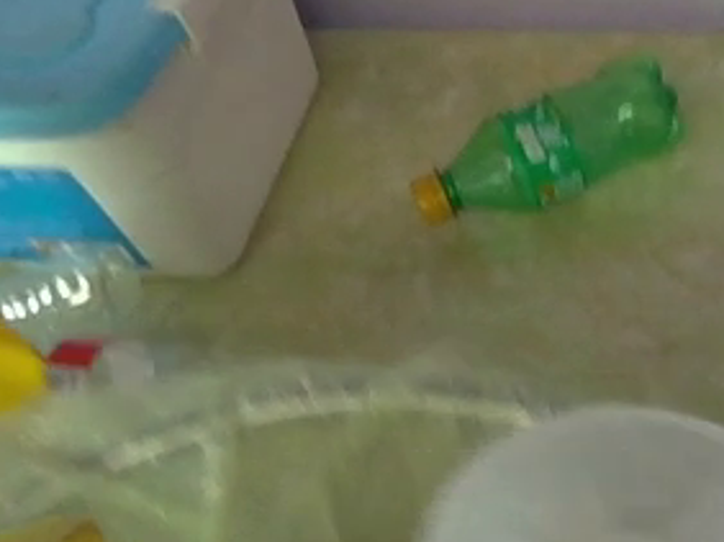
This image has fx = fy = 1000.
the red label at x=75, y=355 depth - 55.9 cm.
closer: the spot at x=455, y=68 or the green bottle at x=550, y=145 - The green bottle at x=550, y=145.
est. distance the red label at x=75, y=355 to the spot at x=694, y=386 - 32.4 cm.
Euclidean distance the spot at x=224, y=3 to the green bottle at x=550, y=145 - 20.0 cm.
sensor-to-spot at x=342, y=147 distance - 67.8 cm.
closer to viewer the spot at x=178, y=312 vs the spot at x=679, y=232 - The spot at x=679, y=232.
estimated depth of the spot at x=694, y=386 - 49.2 cm.
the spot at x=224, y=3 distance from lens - 56.4 cm.
